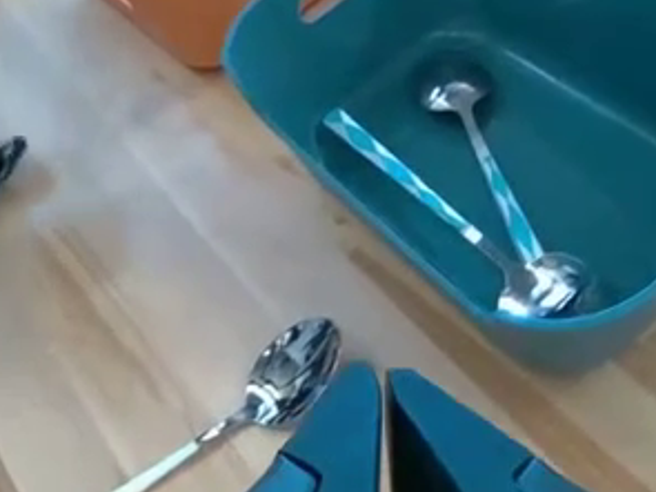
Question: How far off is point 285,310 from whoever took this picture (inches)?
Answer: 12.7

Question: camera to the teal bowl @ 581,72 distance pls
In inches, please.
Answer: 13.0

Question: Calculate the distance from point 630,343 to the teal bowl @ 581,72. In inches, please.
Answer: 5.2

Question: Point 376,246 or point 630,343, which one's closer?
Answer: point 630,343

